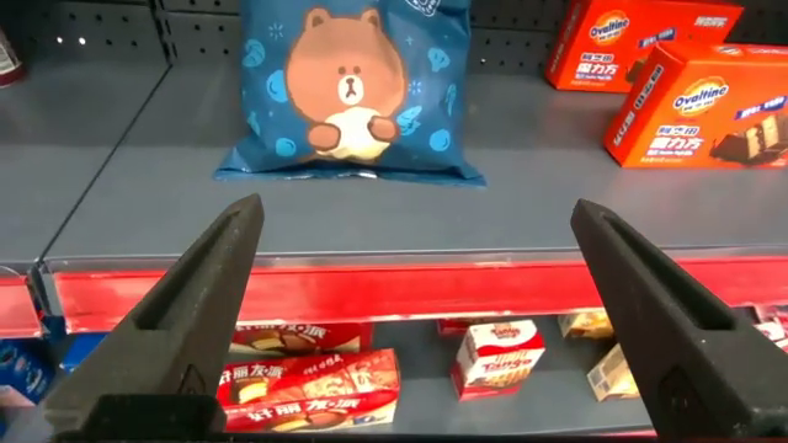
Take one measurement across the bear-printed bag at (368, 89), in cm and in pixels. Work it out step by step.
Real size ~ 16.9 cm
Opposite edges: (242, 86), (463, 92)
Apparent size = sqrt((463 - 242)**2 + (92 - 86)**2) = 221 px
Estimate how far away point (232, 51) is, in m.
0.45
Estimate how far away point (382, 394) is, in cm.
52.4
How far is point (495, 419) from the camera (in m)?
0.61
